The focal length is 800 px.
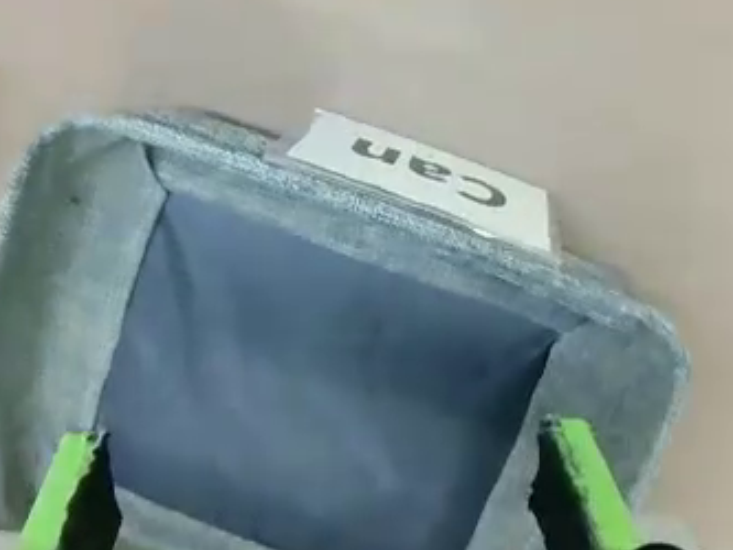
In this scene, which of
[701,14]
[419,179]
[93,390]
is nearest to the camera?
[419,179]

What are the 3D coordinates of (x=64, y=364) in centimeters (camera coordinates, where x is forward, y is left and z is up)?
(38.6, 15.3, -4.7)

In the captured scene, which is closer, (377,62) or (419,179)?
(419,179)

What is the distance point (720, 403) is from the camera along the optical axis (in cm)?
37.9

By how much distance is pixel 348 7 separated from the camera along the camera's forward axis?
0.364 metres

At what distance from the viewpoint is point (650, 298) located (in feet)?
1.226

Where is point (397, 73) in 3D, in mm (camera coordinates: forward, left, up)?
(367, -15, 95)

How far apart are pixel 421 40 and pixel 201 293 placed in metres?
0.161

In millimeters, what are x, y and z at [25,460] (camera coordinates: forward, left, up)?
(383, 177, -100)

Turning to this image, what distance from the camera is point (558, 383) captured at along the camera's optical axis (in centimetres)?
37.0

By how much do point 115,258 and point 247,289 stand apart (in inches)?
2.66

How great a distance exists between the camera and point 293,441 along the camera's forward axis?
0.389 m

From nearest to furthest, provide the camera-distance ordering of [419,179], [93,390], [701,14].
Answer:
[419,179]
[701,14]
[93,390]

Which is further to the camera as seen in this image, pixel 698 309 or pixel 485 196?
pixel 698 309

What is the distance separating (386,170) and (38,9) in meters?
0.209

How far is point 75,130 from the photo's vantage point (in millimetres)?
300

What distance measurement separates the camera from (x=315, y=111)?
37.1 centimetres

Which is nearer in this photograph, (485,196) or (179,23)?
(485,196)

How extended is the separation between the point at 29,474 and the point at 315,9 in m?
0.281

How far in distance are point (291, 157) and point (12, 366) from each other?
176 millimetres

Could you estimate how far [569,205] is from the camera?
370mm

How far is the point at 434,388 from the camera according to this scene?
38.0 centimetres

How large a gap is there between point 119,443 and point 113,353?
0.049m
